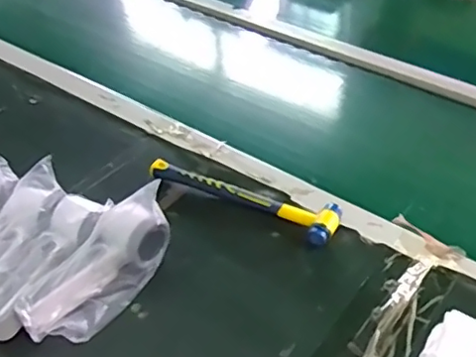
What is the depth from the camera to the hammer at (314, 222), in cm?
71.5
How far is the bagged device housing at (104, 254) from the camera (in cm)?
60.5
